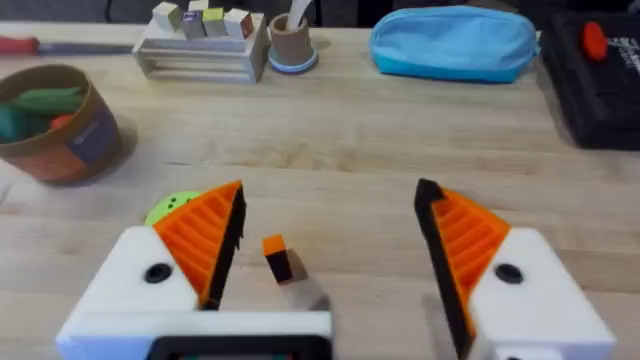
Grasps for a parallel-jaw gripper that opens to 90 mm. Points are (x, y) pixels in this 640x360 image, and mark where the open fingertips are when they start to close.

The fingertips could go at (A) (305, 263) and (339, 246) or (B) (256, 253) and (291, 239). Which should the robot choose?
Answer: B

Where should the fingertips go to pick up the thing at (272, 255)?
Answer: [[255, 260], [296, 247]]

